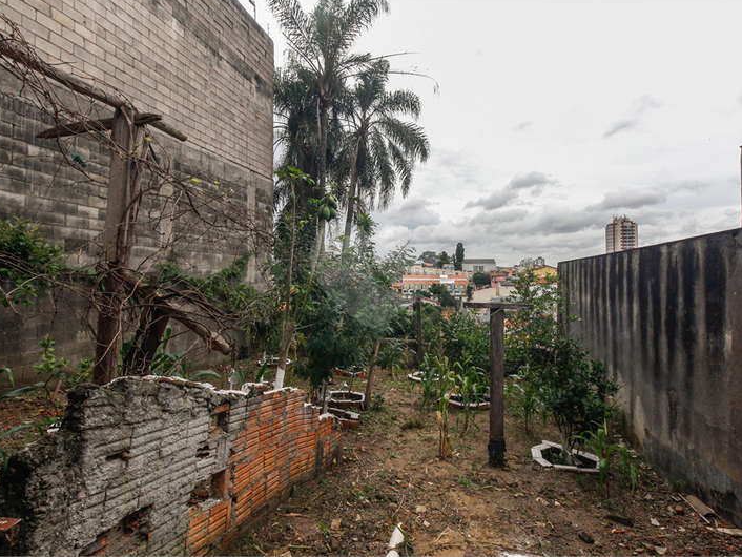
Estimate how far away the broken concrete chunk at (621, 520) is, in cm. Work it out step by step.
Endpoints: (606, 516), (633, 523)
Physical size: about 23.8 cm
Apparent size = sqrt((633 - 606)^2 + (523 - 516)^2) = 28 px
Focal length: about 390 px
Depth = focal length * physical size / apparent size = 390 * 23.8 / 28 = 331.5 cm
